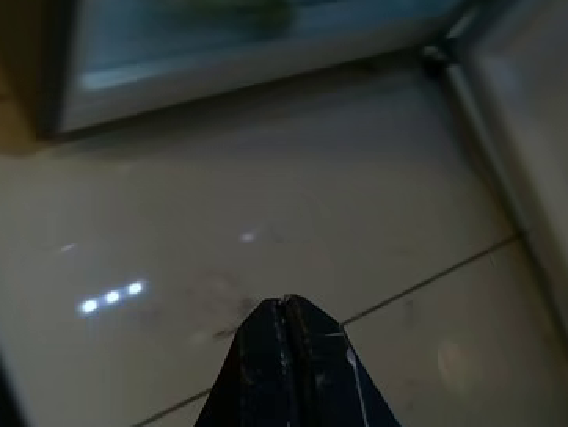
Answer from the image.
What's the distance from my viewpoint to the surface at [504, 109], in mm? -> 722 mm.
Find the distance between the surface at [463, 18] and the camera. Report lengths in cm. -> 75.3 cm.
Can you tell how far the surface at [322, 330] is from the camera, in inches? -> 3.5 in.
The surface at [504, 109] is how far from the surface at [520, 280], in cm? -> 19.4 cm.
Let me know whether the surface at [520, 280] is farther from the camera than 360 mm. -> Yep.
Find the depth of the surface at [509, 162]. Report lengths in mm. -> 725 mm.
